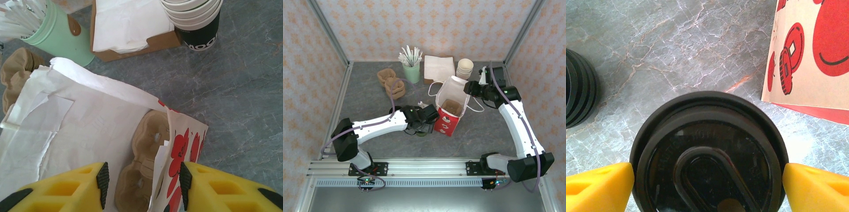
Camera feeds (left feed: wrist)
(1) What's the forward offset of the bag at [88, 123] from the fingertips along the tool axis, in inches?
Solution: roughly 4.8in
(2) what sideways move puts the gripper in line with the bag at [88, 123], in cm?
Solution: left by 7.1cm
